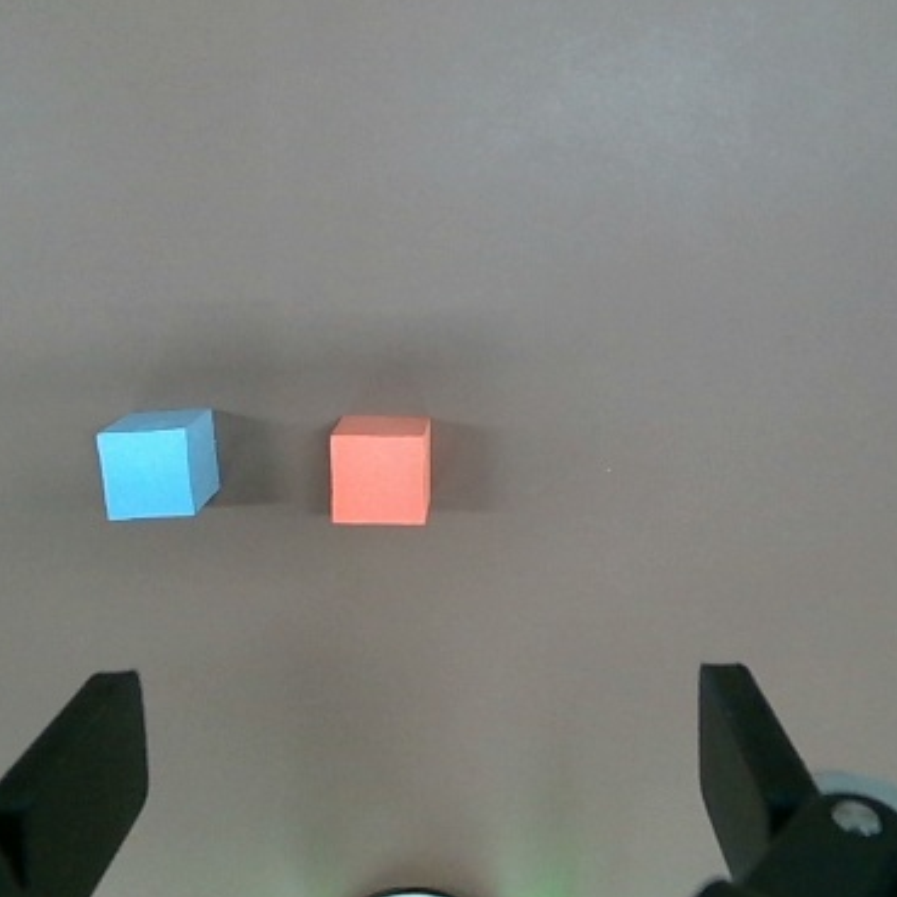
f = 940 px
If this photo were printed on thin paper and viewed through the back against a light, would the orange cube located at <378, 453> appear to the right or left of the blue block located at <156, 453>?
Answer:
Left.
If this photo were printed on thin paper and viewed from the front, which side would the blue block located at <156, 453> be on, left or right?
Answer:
Left.
